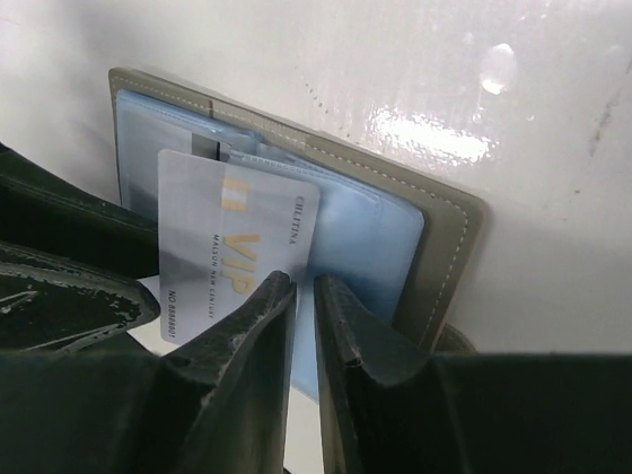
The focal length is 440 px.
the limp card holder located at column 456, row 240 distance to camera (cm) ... 12.0
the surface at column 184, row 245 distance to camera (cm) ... 15.8
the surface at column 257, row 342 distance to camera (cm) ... 8.3
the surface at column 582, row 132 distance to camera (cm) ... 9.6
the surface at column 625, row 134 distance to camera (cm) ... 9.1
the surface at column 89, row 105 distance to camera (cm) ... 21.3
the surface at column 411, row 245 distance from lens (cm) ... 12.5
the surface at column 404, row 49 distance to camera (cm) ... 11.3
